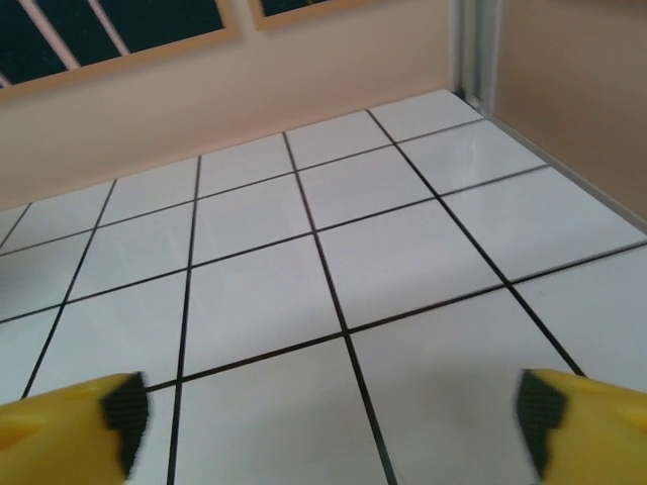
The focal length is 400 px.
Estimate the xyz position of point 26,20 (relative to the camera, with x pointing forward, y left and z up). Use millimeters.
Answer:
(387, 290, 221)

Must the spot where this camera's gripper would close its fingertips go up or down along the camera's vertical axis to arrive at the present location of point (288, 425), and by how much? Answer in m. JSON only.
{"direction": "down", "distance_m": 0.054}

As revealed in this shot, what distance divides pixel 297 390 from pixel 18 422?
15.2 cm

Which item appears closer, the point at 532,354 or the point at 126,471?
the point at 126,471

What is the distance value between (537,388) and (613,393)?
0.046 feet

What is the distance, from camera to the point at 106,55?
1.363 feet

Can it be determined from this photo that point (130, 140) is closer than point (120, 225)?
No

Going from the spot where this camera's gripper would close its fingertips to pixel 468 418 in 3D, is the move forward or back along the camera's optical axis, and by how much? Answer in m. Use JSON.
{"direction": "forward", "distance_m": 0.089}

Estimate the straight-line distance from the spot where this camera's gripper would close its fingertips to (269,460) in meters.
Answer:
0.116

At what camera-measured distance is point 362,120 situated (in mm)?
446

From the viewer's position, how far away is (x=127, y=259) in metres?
0.332

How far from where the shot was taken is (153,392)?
0.227 meters

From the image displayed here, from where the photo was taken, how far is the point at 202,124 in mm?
472

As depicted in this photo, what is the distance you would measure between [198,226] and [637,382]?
1.026 ft

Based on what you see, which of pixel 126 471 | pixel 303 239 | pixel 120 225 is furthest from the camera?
pixel 120 225

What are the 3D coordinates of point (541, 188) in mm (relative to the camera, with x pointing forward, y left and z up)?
(297, -163, 44)

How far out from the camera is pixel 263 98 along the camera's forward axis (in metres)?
0.469

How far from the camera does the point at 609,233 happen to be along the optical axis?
0.250m

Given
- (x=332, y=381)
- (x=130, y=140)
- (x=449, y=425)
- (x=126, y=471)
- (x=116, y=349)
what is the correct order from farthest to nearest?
(x=130, y=140) > (x=116, y=349) > (x=332, y=381) > (x=449, y=425) > (x=126, y=471)

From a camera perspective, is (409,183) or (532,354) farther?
(409,183)

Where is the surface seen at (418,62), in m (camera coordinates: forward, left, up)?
(0.481, -0.115, 0.224)

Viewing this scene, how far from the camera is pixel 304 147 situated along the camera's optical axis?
42.3cm

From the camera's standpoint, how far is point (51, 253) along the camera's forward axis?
36.3 cm

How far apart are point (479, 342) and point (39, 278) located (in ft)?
1.141

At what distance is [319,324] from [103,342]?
0.484 feet

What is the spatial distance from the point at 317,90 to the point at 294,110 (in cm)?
3.6

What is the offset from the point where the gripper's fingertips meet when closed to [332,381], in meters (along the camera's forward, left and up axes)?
(0.117, -0.003, -0.037)
